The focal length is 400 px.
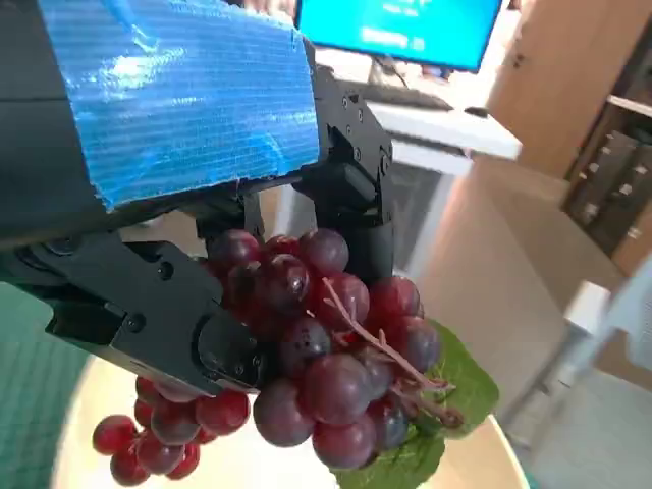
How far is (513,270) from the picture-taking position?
2.14 m

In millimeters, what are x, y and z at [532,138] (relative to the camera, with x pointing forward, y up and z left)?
(3403, 935, -1782)

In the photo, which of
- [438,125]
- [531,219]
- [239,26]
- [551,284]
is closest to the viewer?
[239,26]

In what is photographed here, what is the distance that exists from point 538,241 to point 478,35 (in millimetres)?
1714

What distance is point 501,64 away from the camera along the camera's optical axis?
325.3 cm

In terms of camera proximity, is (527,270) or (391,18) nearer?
(391,18)

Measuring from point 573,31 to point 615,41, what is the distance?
0.29 meters

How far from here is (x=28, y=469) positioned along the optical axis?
21.4 centimetres

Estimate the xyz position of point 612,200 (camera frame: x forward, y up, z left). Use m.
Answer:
(2.542, 0.301, -1.852)

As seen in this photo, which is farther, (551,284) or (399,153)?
(551,284)

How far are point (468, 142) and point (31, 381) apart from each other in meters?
1.13

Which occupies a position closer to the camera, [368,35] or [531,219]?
[368,35]

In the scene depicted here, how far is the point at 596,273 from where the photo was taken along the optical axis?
228.1 cm

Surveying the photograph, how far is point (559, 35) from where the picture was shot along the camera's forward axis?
9.866ft

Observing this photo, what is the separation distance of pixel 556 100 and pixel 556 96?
0.03 metres

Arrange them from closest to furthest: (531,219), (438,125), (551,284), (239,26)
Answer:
(239,26) < (438,125) < (551,284) < (531,219)

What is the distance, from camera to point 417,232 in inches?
65.20

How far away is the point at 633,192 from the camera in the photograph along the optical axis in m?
2.36

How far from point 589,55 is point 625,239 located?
61.27 inches

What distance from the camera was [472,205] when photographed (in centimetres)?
284.8

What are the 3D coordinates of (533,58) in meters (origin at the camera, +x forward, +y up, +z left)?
(3.149, 1.500, -1.661)

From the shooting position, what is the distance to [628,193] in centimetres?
241.1

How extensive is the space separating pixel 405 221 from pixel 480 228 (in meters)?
1.08
